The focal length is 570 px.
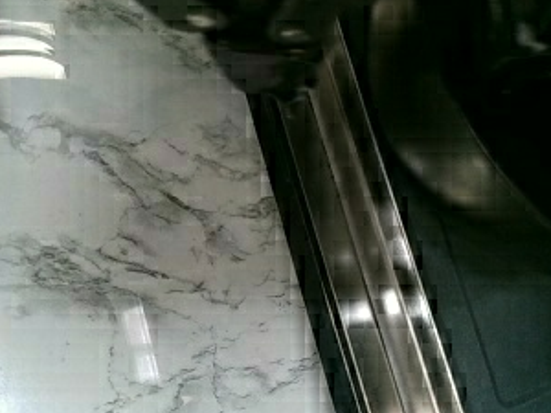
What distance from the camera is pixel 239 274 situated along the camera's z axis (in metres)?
0.220

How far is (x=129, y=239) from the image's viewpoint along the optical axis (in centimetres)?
20.8

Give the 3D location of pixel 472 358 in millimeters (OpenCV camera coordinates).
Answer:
(72, 56, 210)

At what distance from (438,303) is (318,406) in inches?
2.37

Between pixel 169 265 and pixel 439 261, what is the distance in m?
0.100

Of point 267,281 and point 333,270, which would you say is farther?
point 267,281

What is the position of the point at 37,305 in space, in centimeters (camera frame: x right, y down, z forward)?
(-8.1, 3.4, 19.2)

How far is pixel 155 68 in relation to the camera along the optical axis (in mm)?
227

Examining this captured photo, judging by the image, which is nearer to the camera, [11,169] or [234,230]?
[11,169]

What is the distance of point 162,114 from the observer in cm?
22.4

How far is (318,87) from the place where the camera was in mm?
203

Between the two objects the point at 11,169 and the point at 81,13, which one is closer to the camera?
the point at 11,169

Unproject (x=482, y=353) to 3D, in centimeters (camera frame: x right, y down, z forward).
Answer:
(7.6, 5.4, 21.3)

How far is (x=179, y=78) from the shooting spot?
230 mm

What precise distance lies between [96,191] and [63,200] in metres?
0.012

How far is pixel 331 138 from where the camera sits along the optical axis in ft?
0.660

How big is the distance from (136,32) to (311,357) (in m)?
0.147

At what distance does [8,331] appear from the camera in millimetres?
187

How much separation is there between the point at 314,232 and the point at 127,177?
0.075 metres

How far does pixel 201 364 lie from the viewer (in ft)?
0.677

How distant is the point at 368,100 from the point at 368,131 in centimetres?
1.1
